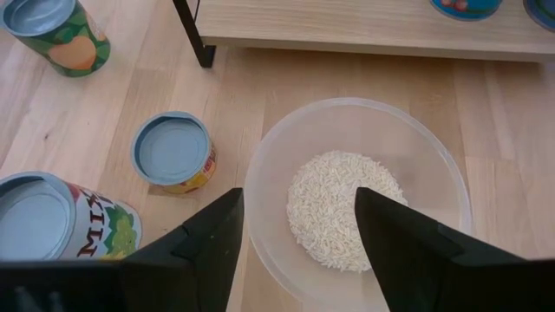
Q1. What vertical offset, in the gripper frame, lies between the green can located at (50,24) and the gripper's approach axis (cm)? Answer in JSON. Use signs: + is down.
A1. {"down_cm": -7.7}

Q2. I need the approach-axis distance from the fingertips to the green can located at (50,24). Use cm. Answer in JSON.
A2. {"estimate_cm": 17.3}

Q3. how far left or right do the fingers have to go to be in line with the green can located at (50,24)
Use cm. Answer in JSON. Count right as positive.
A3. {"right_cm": -20.8}

